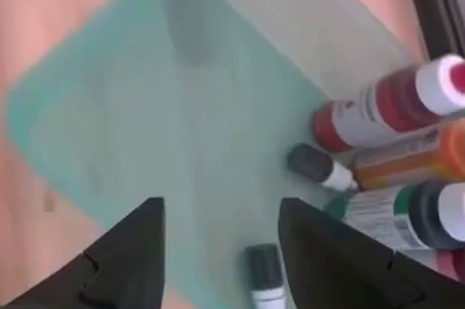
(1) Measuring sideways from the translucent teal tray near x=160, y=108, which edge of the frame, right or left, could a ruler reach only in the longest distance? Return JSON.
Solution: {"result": "right"}
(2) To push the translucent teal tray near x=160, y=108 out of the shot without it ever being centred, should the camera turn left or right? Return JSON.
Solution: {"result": "right"}
